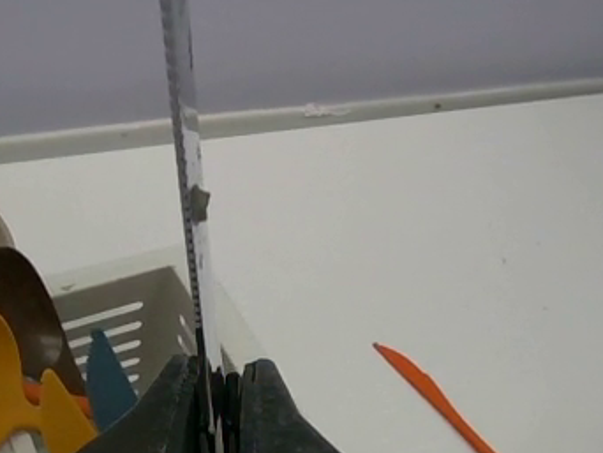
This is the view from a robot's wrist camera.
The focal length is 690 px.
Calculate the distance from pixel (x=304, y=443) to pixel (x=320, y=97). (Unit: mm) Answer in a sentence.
As the crow flies, pixel (x=304, y=443) to pixel (x=320, y=97) is 602 millimetres.
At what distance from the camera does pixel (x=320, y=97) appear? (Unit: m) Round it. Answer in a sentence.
From where the picture was taken, pixel (x=320, y=97) is about 0.68 metres away.
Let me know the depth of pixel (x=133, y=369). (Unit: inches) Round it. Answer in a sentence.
The distance between the lens and pixel (x=133, y=369) is 12 inches.
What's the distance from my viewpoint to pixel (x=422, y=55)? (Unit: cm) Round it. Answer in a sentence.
Seen from the camera, pixel (x=422, y=55) lies at a depth of 70 centimetres.
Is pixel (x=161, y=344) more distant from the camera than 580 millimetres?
No
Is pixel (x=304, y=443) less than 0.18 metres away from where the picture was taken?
Yes
